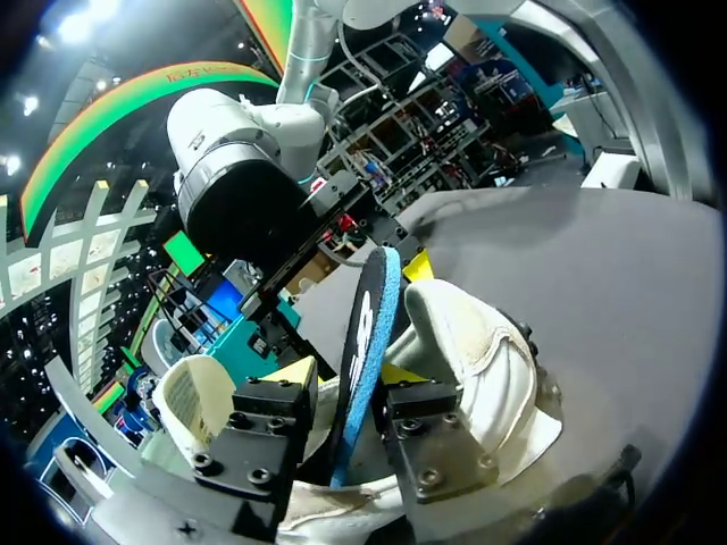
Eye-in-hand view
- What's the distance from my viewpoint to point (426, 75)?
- 177.9 centimeters from the camera.
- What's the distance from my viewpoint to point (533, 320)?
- 15.5 centimeters from the camera.
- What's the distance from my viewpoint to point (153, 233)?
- 542.7 centimeters from the camera.
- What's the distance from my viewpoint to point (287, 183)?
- 13.4 centimeters from the camera.
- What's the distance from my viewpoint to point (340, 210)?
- 15.5 centimeters from the camera.
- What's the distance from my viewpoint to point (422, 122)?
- 205.6 centimeters from the camera.
